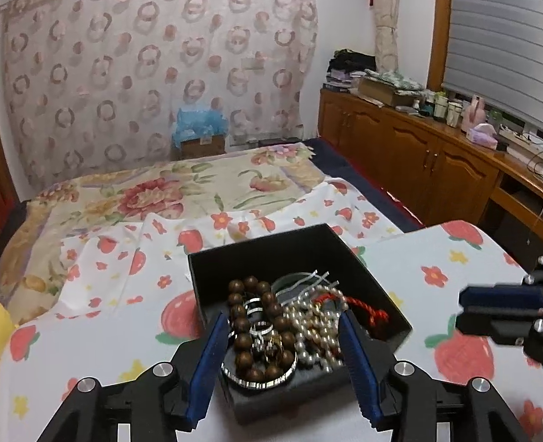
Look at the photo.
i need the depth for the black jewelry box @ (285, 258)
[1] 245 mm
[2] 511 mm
1
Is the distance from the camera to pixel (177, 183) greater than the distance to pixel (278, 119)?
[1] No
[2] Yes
1
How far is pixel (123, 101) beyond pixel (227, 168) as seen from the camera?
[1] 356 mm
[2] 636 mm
1
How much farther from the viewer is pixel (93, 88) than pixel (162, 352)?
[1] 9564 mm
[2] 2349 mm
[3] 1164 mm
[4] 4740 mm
3
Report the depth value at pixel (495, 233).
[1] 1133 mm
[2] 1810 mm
1
